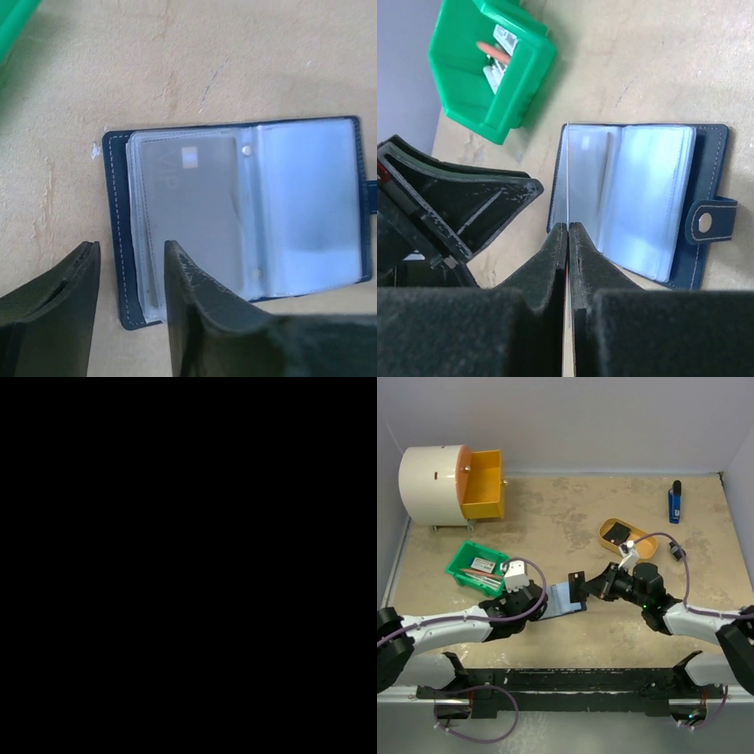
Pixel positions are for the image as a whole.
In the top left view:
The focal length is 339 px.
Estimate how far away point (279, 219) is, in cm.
18.8
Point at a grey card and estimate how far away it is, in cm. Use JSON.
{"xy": [188, 212], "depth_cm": 17.7}
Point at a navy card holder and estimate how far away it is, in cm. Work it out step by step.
Position in the image: (352, 197)
Endpoints: (268, 122), (285, 295)
Size in the image = sqrt((285 - 268)^2 + (295 - 122)^2) = 174 px
Physical size: about 9.8 cm
Depth = focal length * physical size / size in the image = 339 * 9.8 / 174 = 19.1 cm
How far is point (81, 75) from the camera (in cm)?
17.3
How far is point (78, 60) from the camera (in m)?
0.173
